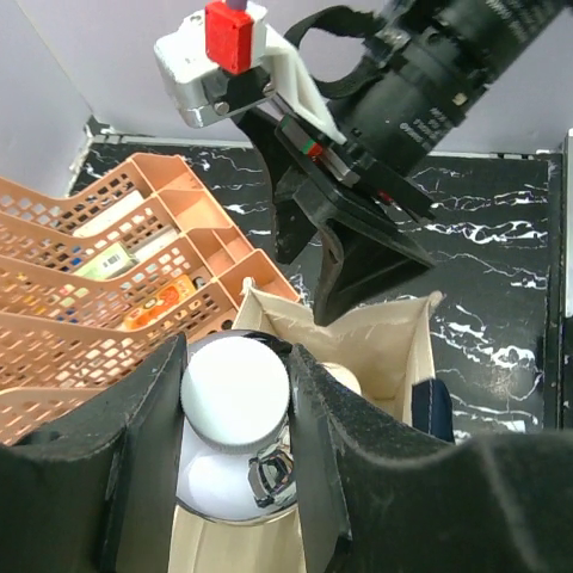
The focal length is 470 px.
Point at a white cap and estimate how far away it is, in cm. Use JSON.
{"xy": [235, 390], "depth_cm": 12.3}
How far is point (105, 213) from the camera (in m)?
0.693
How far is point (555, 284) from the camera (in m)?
0.539
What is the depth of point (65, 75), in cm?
76.8
